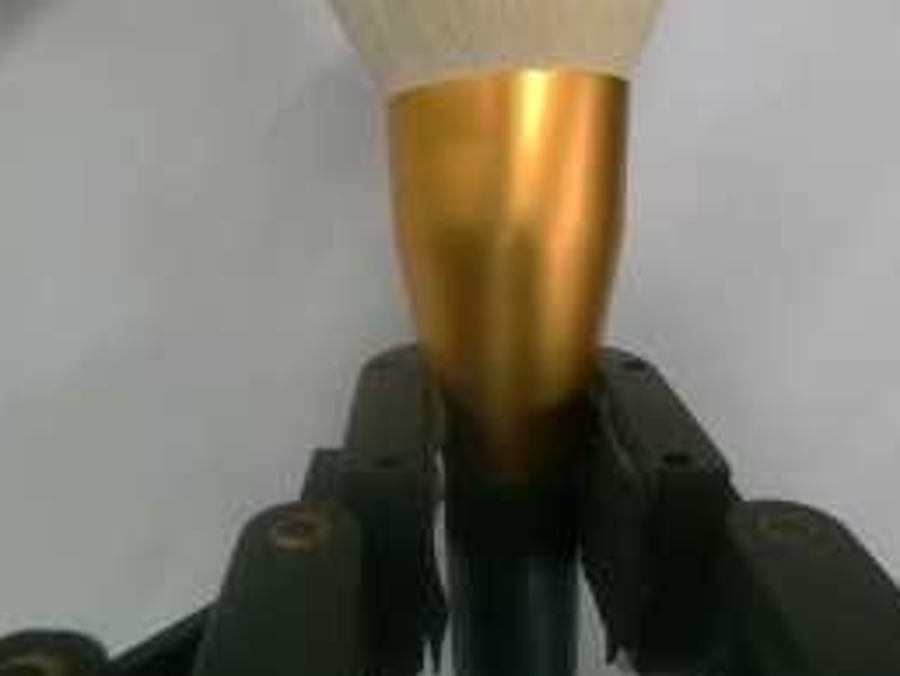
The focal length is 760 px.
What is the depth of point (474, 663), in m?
0.09
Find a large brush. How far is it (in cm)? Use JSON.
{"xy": [499, 26], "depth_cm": 6.8}
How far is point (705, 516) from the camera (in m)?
0.07
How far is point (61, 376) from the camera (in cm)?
12.9
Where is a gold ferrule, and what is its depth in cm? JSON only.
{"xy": [509, 138], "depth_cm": 7.2}
